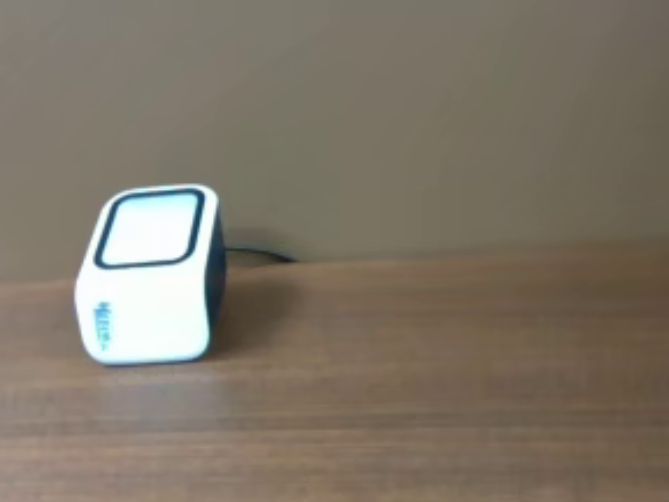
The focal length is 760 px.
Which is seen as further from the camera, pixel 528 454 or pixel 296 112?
pixel 296 112

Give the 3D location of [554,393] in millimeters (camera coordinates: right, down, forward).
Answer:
(128, 83, 435)

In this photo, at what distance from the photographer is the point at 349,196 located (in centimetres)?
62.3

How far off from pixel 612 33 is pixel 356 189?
22.4cm

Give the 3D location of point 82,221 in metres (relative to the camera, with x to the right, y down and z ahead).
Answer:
(-0.217, -0.025, 0.649)

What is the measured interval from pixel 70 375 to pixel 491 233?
34.6cm

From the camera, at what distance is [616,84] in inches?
22.51

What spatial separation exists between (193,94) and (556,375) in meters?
0.347

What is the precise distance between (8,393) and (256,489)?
214 mm

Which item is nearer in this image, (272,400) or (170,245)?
(272,400)

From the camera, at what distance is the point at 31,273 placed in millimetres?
672

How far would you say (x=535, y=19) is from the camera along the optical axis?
0.558 metres

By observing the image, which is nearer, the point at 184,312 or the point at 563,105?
the point at 184,312

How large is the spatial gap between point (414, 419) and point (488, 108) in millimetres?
271

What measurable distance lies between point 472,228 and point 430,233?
3.5 centimetres

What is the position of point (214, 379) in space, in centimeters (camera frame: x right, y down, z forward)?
(-7.8, 8.4, 48.7)

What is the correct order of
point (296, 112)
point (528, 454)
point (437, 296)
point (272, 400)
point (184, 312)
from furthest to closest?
point (296, 112), point (437, 296), point (184, 312), point (272, 400), point (528, 454)

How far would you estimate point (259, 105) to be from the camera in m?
0.598

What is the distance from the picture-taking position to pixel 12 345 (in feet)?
1.846

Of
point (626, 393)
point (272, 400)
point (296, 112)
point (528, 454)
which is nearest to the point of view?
point (528, 454)

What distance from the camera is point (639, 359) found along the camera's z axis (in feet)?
1.507

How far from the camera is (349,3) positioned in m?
0.562

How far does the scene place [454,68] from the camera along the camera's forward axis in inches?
22.69
